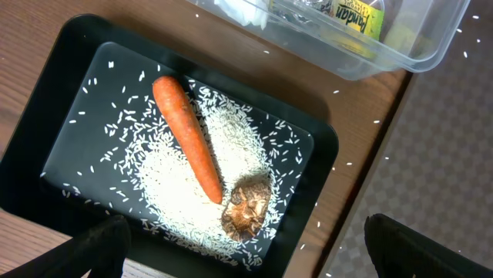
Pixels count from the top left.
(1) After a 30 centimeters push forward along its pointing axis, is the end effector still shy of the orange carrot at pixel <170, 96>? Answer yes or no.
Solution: no
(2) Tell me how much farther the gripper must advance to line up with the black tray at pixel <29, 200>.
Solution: Approx. 11.5 centimeters.
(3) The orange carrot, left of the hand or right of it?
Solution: Hmm, left.
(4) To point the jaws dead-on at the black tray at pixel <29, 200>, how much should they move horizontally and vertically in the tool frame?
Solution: Move 20.7 centimeters left and 8.4 centimeters down.
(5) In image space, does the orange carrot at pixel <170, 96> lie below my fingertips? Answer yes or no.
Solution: No.
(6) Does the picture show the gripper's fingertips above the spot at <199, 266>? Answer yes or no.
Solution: Yes.
